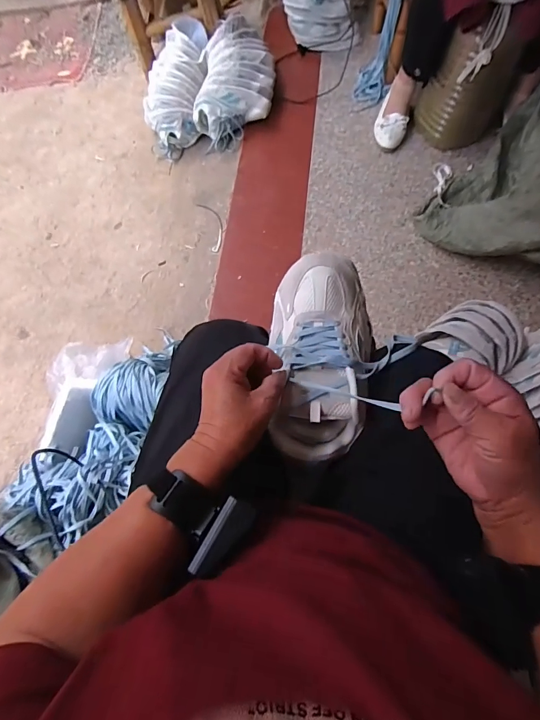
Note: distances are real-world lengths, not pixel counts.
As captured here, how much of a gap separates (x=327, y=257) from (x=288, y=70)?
1180 mm

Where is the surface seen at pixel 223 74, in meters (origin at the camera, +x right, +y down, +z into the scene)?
(-0.132, -0.807, 1.093)

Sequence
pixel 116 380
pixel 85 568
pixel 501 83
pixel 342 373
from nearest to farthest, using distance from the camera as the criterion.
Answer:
pixel 85 568, pixel 342 373, pixel 116 380, pixel 501 83

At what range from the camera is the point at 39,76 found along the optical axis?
1.431 meters

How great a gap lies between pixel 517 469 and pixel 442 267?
0.840 meters

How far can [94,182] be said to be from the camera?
3.989 feet

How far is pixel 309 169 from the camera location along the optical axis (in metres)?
1.127

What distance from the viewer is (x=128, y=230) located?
3.684 feet

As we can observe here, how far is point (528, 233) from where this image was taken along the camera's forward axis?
896 millimetres

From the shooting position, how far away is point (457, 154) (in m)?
1.154

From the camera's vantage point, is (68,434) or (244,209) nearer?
(68,434)

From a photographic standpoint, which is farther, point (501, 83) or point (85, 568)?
point (501, 83)

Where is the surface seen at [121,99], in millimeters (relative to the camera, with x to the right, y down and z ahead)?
(-513, -897, 1330)

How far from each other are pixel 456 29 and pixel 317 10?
0.516 meters

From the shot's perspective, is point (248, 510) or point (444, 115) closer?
point (248, 510)

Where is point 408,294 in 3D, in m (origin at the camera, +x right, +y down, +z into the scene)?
(0.350, -0.165, 0.979)

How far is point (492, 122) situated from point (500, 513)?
1247 millimetres

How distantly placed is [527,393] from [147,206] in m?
1.088

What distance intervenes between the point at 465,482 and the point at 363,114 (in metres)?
1.234

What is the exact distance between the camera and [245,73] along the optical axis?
111.5cm

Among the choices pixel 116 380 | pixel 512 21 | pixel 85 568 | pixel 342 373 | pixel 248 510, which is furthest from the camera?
pixel 512 21

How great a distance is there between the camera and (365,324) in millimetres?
474

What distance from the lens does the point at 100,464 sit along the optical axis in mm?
703
